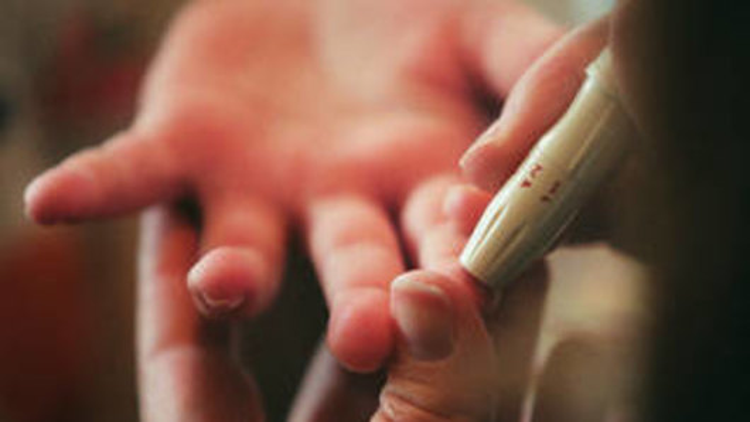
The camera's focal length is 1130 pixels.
Determine whether the white plastic pen device seen at column 551, row 180 is positioned at a distance of less than 40 cm from the camera. Answer: Yes.
So how far away from us is the spot at column 590, row 234 in this picture? Answer in centimeters. Leave out the unit. Answer: 24.2
Quick one: depth of the spot at column 508, row 170? Answer in centimeters. Leave out the unit. Answer: 23.6
Range to the spot at column 654, row 145? Answer in centimeters. Leave out the unit. Answer: 21.7
